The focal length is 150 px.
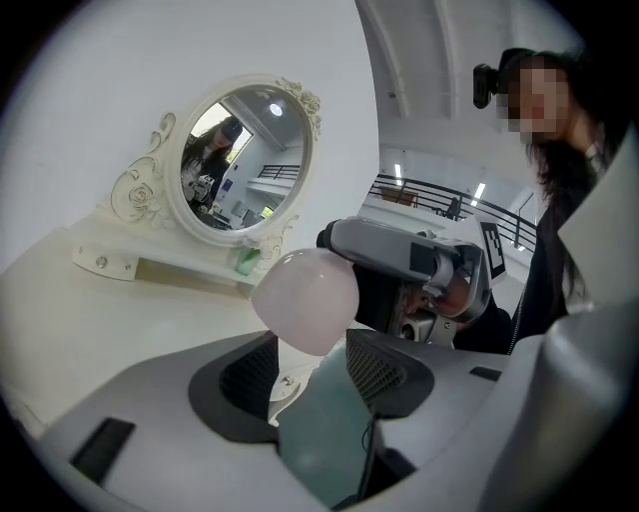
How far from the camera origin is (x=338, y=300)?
10.5 cm

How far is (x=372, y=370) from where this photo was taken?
77mm

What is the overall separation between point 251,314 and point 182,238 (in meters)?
0.35

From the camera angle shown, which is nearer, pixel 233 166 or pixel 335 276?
pixel 335 276

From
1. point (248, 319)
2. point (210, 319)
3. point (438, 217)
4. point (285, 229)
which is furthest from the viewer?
point (438, 217)

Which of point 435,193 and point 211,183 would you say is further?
point 435,193

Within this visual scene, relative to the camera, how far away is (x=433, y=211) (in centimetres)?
277.3

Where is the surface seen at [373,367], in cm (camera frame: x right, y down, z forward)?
(3.4, 6.9, 7.7)

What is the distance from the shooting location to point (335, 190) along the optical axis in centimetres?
84.0

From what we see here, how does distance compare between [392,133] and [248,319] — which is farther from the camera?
[392,133]

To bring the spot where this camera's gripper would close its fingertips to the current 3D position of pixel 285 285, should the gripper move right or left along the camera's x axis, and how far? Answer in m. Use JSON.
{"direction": "left", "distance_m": 0.031}

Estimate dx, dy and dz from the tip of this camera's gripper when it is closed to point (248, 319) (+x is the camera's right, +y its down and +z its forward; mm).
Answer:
(-252, 173, 367)

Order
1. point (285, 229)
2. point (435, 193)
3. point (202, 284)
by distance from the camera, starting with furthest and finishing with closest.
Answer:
point (435, 193) → point (285, 229) → point (202, 284)

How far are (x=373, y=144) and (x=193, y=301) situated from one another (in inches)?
56.26

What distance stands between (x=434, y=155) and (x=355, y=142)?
4.58 m

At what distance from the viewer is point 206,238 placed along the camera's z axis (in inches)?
16.75

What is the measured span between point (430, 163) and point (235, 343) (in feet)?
18.43

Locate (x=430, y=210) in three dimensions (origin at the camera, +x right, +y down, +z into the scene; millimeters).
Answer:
(2498, -984, 2803)

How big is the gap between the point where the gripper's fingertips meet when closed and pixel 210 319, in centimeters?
42.4

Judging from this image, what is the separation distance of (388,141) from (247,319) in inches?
211.12

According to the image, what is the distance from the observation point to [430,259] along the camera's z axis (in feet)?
0.30

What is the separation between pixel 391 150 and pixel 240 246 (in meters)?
5.39

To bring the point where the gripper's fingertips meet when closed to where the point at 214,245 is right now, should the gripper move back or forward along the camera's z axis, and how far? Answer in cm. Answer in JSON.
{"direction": "forward", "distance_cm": 34.6}

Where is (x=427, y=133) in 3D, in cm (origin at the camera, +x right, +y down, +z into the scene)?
(309.3, -342.0, 296.9)

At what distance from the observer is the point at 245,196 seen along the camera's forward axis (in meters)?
0.51

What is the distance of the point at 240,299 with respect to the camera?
0.51 meters

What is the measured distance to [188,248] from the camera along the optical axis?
1.272ft
